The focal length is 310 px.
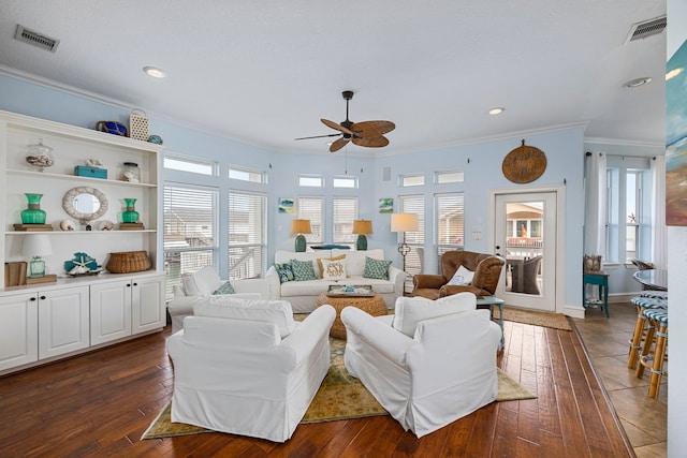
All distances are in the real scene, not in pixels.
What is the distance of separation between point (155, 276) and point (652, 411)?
16.2 feet

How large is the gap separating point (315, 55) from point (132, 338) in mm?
3787

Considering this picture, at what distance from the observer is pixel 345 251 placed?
222 inches

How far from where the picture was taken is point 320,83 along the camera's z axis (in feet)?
10.9

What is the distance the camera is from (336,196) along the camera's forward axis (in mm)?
6395

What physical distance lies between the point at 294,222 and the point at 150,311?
8.36 feet

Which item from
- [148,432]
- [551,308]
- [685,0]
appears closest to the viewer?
[685,0]

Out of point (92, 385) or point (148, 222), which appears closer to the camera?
point (92, 385)

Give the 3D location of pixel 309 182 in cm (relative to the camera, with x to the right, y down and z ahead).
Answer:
(-69, -95, 634)

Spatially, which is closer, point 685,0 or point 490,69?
point 685,0

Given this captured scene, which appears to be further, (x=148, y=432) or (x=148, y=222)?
(x=148, y=222)

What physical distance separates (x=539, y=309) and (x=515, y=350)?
1.94 m

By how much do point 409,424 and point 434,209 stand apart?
4.42 m

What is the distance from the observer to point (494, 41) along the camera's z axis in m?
2.55

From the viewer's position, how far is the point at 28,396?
2.50 m

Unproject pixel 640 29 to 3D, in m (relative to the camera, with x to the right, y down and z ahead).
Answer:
(2.29, -1.54, 2.39)

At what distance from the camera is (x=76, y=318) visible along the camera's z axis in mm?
3180

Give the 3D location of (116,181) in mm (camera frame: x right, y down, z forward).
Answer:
(-2681, -558, 3656)

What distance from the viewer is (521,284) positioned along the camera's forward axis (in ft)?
16.8

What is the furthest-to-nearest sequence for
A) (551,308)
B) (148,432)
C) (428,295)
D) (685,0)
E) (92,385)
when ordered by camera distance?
(551,308), (428,295), (92,385), (148,432), (685,0)

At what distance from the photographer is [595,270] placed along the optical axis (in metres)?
4.91

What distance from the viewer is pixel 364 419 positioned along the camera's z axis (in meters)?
2.17

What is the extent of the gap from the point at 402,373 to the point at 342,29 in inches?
101
